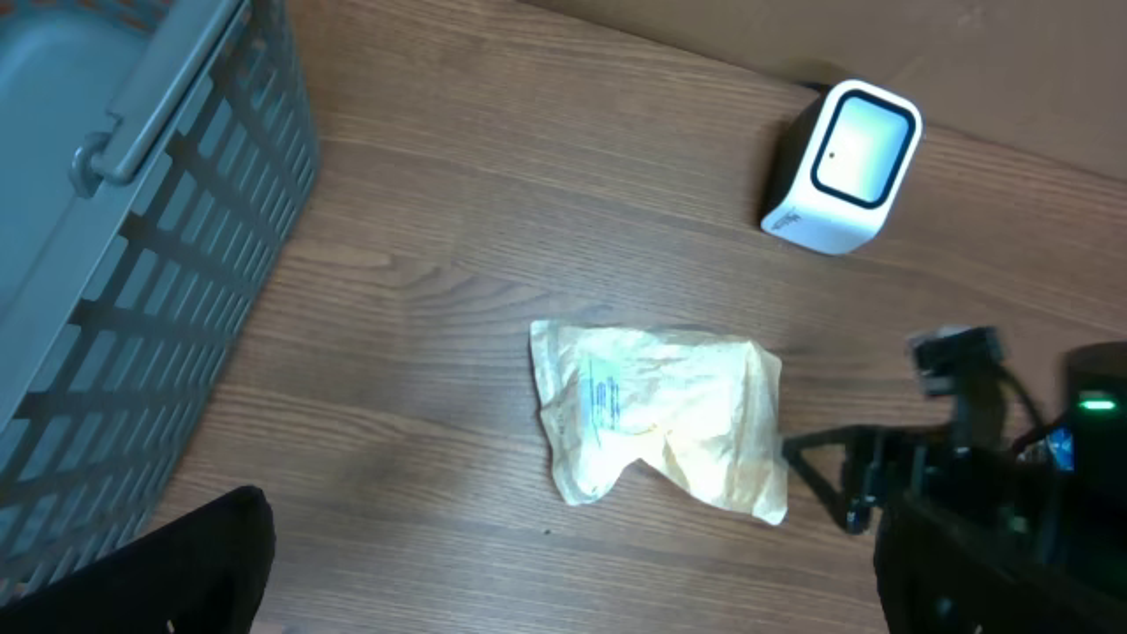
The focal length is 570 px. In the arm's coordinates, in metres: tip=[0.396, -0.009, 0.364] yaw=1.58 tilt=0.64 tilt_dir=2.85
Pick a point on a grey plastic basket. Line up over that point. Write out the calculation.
Grey plastic basket: pixel (103, 228)
Going straight down, the gripper lands at: (465, 430)
Gap right in the picture ≈ -0.130 m
Gap up in the picture ≈ 0.076 m
Picture right, in the arm's axes = (cos(yaw), sin(yaw)) = (cos(1.58), sin(1.58)) = (-0.009, 1.000)
Picture up, in the arm's axes = (-sin(yaw), cos(yaw)) = (-1.000, -0.009)
Move = gap right · picture right + gap up · picture up = -0.130 · (-0.009, 1.000) + 0.076 · (-1.000, -0.009) = (-0.075, -0.131) m
Goal = tip + move = (0.396, -0.009) + (-0.075, -0.131) = (0.321, -0.140) m
Distance to move = √((-0.075)² + (-0.131)²) = 0.151 m
Already lined up (within 0.02 m)? 0.151 ≥ 0.02, so no
